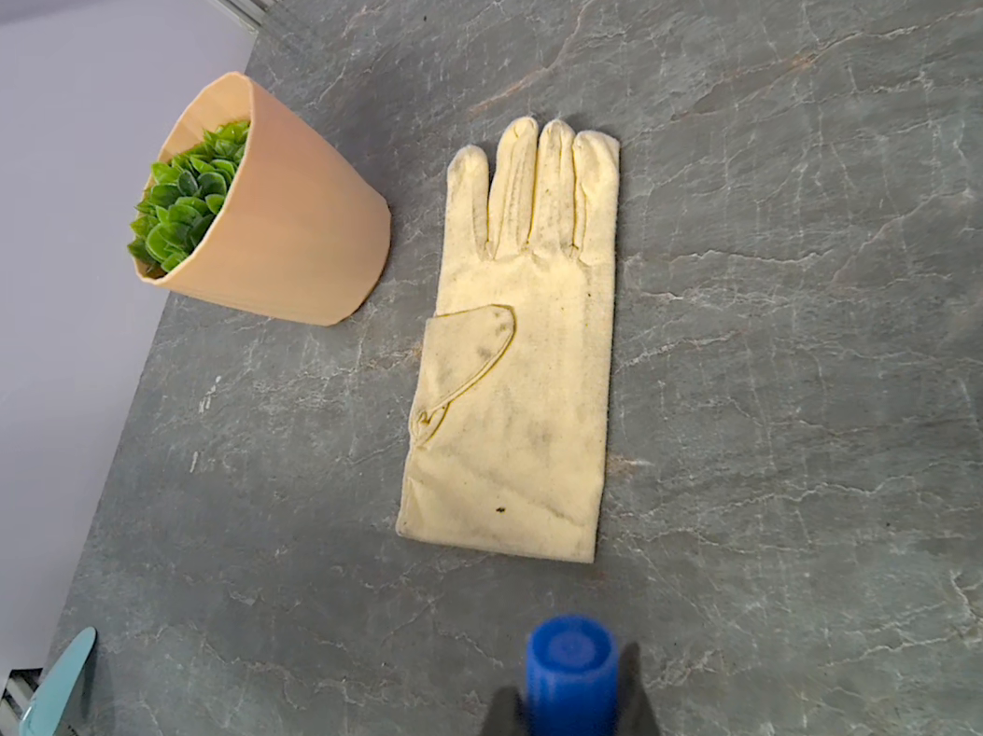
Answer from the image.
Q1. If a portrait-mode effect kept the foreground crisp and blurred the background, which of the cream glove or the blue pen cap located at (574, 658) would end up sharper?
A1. the blue pen cap

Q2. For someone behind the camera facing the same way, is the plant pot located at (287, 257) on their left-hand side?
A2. yes

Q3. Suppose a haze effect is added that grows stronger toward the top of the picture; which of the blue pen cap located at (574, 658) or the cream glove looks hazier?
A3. the cream glove

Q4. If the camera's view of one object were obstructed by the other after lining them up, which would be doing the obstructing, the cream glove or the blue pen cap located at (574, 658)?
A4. the blue pen cap

